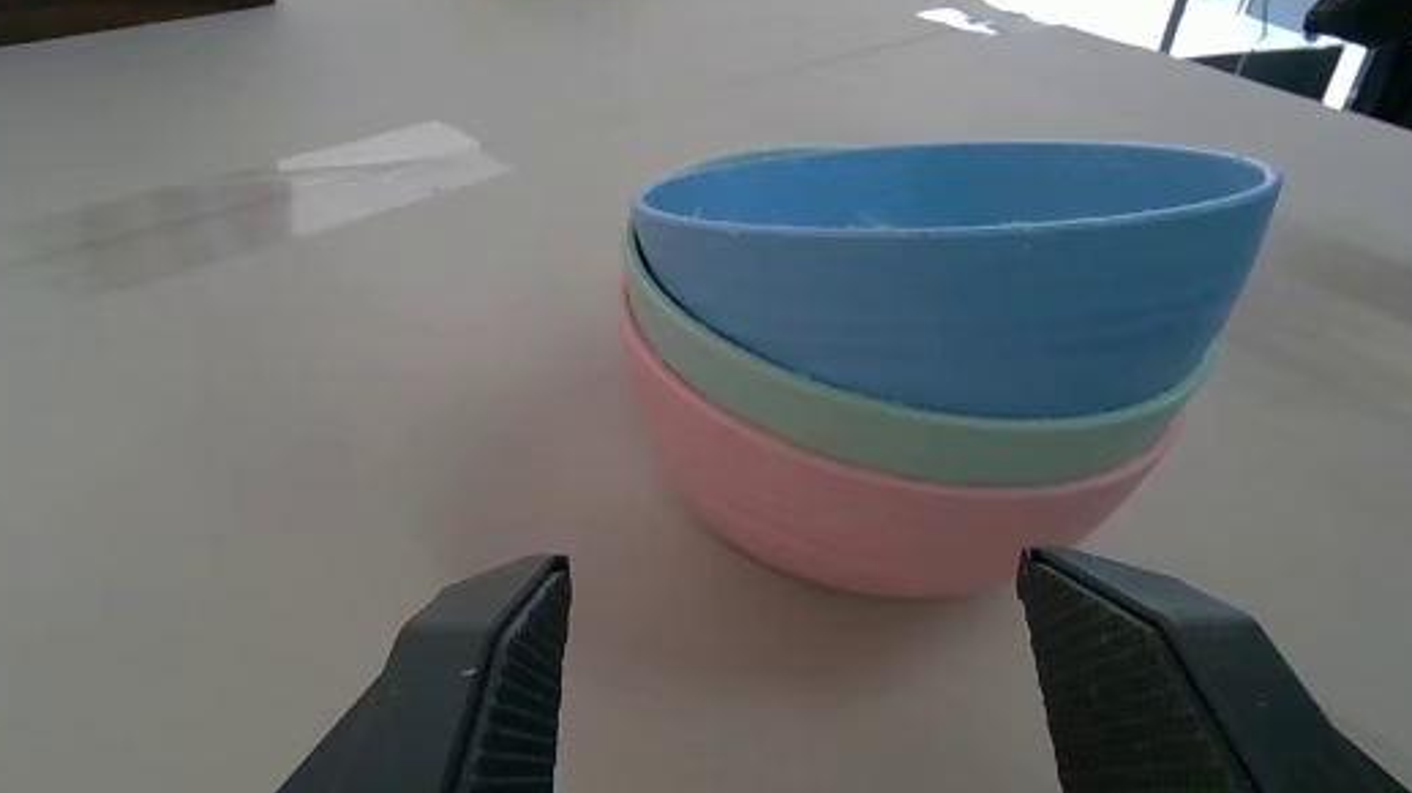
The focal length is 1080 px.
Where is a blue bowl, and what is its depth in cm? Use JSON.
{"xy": [993, 279], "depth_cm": 18.4}
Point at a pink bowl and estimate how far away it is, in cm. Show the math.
Location: (835, 524)
Edges: (646, 429), (1100, 525)
Size in pixels = √((1100 − 646)² + (525 − 429)²) = 464 px
Physical size ≈ 10.2 cm
Distance = focal length × physical size / size in pixels = 1080 × 10.2 / 464 = 23.7 cm
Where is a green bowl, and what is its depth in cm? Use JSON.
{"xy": [843, 423], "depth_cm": 20.9}
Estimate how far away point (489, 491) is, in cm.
27.4
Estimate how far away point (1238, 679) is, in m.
0.071
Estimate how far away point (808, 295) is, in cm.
19.7
